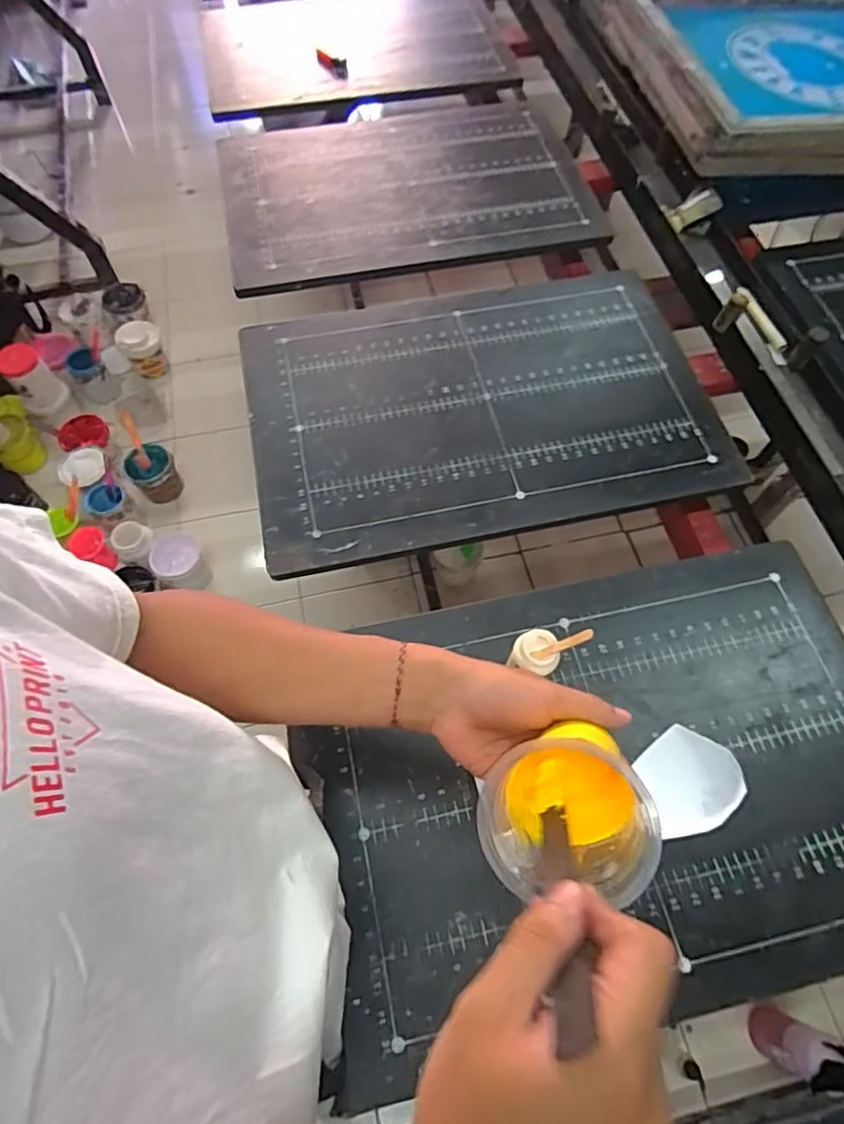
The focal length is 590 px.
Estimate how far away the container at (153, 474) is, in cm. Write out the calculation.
Opposite edges: (143, 444), (169, 503)
Physical size ≈ 18.0 cm
Size in pixels = √((169 − 143)² + (503 − 444)²) = 64 px
Depth = focal length × physical size / size in pixels = 590 × 18.0 / 64 = 165.9 cm
